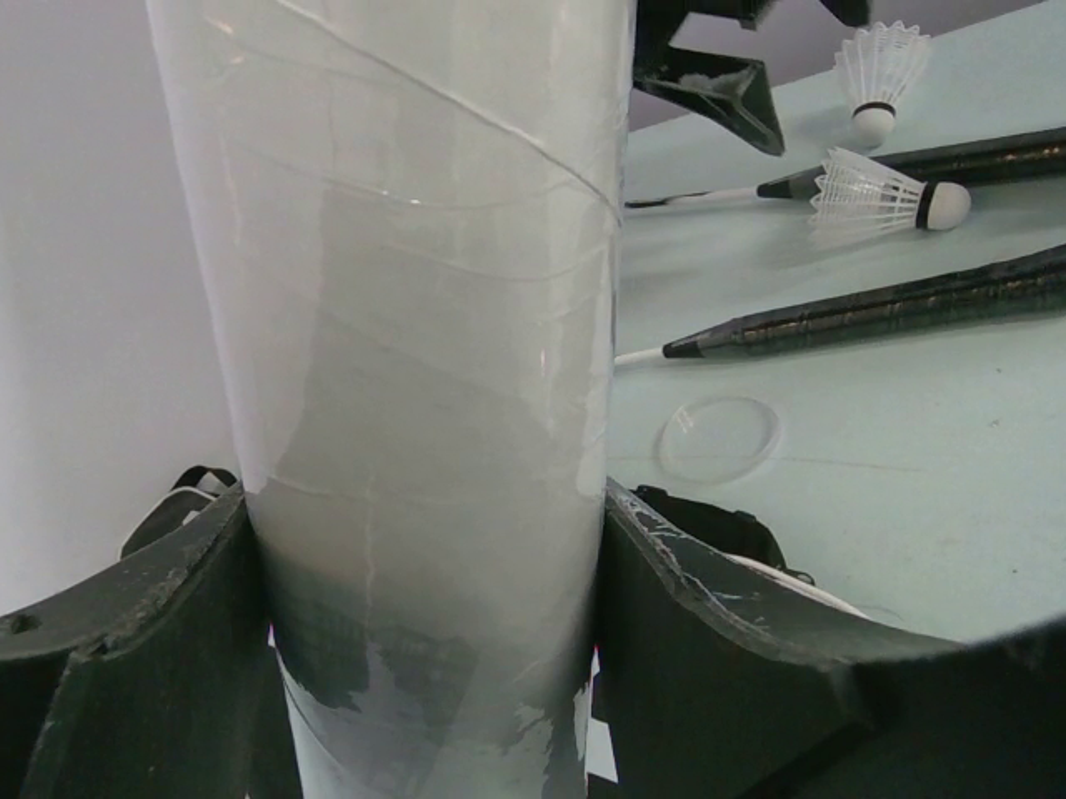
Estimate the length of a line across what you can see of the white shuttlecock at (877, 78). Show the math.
Physical span ~ 5.4 cm
Endpoints: (835, 56), (903, 92)
Span in pixels = sqrt((903 - 835)**2 + (92 - 56)**2) = 77 px
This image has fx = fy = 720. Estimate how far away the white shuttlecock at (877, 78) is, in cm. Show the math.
Distance = focal length * physical span / span in pixels = 720 * 5.4 / 77 = 50.5 cm
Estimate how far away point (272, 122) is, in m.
0.08
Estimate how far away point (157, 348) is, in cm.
71.4
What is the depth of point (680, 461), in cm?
40.6
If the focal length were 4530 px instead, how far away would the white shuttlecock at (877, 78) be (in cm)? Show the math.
Distance = focal length * physical span / span in pixels = 4530 * 5.4 / 77 = 317.7 cm
